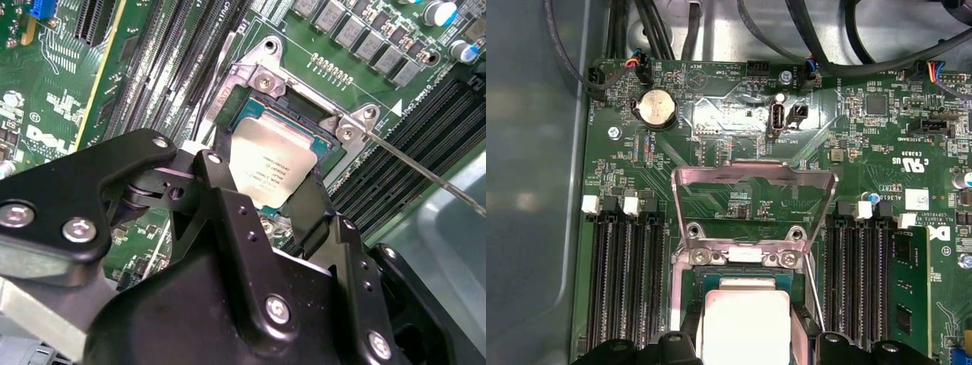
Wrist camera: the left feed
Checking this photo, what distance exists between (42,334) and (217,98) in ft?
0.358

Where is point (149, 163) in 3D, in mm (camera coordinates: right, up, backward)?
(-29, 6, -95)

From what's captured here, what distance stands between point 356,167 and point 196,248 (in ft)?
0.336

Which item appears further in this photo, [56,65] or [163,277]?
[56,65]

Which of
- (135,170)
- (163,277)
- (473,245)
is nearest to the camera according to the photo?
(163,277)

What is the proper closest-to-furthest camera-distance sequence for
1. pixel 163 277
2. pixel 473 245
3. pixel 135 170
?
1. pixel 163 277
2. pixel 135 170
3. pixel 473 245

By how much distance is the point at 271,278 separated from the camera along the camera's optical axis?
0.225 ft

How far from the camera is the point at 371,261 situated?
0.325 ft

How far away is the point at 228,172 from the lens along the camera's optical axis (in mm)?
106

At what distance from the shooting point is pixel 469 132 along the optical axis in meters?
0.142

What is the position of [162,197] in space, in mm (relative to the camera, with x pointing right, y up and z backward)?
(-28, -6, -104)

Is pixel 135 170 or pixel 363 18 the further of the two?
pixel 363 18

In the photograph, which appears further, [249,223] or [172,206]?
[172,206]

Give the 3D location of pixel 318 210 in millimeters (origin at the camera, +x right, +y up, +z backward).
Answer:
(33, -13, -132)

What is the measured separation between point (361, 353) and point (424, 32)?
0.122 metres

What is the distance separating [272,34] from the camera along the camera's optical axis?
0.123m

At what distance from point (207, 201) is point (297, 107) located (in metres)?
0.073

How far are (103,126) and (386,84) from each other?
5.11 inches

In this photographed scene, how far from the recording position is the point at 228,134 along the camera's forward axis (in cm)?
13.8

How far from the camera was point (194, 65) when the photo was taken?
0.130m

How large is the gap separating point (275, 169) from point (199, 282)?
0.091m

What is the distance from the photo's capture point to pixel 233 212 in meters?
0.083

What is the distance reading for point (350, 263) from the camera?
92 millimetres
